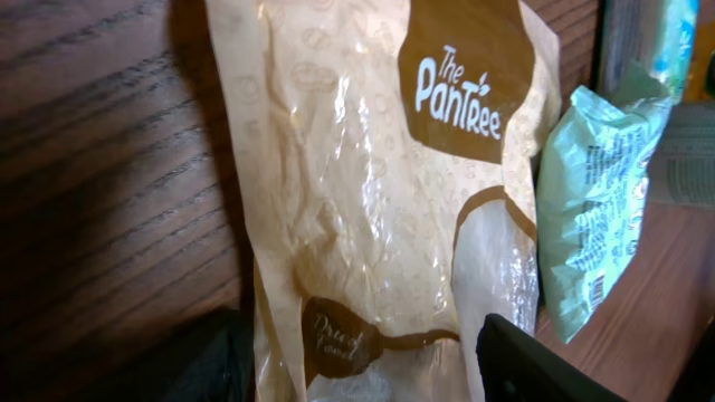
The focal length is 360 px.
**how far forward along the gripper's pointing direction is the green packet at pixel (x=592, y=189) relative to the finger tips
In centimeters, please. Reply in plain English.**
The green packet at pixel (x=592, y=189) lies ahead of the gripper tips, along the gripper axis, by 6.7 centimeters.

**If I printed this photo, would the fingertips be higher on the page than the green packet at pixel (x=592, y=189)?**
No.

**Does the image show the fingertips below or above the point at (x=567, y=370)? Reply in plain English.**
The fingertips appear above the point at (x=567, y=370) in the image.

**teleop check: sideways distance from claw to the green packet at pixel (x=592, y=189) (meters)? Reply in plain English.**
Measured left/right from the fingertips, the green packet at pixel (x=592, y=189) sits 0.099 meters to the right.

